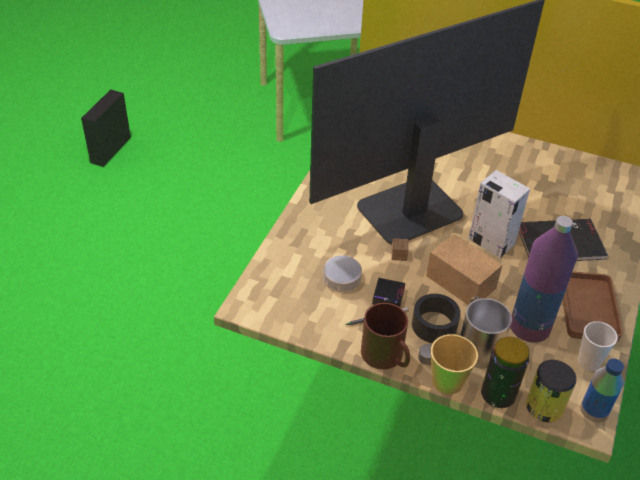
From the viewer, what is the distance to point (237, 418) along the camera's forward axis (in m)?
2.371

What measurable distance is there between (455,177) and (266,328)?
0.678m

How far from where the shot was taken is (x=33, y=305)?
2.638 meters

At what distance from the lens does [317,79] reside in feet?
5.273

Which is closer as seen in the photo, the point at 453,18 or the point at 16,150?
the point at 453,18

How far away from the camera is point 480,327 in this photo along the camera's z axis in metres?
1.763

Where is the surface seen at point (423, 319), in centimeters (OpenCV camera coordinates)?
(21.4, 16.4, 174.2)

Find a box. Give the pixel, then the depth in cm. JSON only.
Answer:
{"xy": [498, 213], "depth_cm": 186.7}

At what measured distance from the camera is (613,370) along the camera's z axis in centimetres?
154.1

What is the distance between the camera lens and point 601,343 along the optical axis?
67.67 inches

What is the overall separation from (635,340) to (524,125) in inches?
33.08

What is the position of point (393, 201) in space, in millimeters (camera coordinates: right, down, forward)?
(179, -94, 2052)

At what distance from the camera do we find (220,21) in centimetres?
386.0

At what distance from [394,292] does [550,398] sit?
1.352 ft

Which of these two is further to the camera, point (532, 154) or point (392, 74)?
point (532, 154)

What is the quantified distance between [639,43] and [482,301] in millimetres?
770

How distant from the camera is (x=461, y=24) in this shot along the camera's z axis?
5.625 feet
